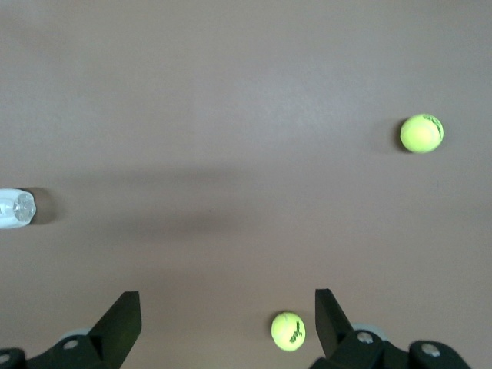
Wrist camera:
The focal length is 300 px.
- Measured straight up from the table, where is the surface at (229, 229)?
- 0.000 m.
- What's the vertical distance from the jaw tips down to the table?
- 0.420 m.
